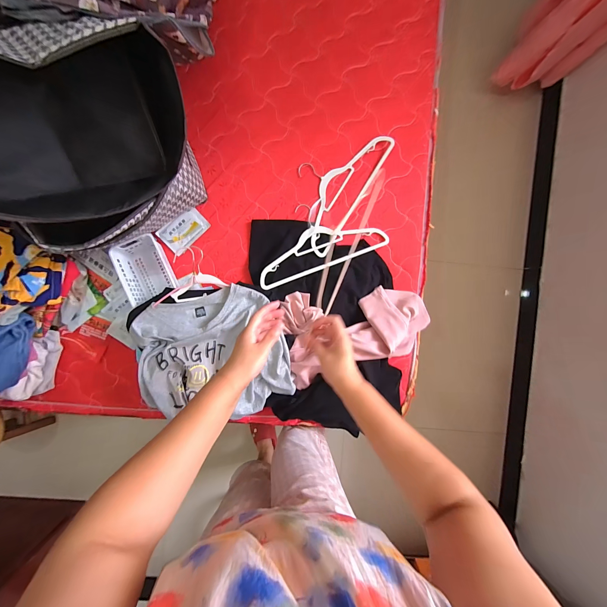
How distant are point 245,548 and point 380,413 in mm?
244

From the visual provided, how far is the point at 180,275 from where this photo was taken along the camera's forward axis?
81.9 centimetres

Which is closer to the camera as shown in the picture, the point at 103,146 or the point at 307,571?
the point at 307,571

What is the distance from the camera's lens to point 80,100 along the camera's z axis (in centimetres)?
55.5

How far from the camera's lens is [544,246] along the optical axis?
1.147 m

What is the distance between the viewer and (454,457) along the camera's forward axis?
133.2 cm

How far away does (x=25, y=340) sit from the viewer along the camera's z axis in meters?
0.692

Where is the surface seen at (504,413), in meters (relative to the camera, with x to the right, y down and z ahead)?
(0.915, 0.502, 1.218)

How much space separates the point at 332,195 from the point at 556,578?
1609 millimetres

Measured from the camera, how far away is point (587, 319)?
975 mm

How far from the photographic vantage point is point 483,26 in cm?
117.5

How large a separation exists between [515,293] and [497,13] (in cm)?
120.8

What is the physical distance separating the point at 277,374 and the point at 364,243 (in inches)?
18.25

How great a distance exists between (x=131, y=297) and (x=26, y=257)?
245mm

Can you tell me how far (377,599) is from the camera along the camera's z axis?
22.4 centimetres

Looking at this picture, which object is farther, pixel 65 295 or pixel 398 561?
pixel 65 295

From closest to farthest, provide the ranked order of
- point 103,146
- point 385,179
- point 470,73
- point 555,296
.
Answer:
point 103,146, point 385,179, point 555,296, point 470,73

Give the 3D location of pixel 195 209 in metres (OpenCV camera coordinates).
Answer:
(-0.320, -0.279, 0.796)

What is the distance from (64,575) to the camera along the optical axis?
0.776 feet

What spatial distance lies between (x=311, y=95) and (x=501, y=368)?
1361mm

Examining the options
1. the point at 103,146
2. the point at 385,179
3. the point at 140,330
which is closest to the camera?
the point at 103,146

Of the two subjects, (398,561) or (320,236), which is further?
(320,236)

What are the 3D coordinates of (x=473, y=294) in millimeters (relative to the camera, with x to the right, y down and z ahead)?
(873, -47, 1374)
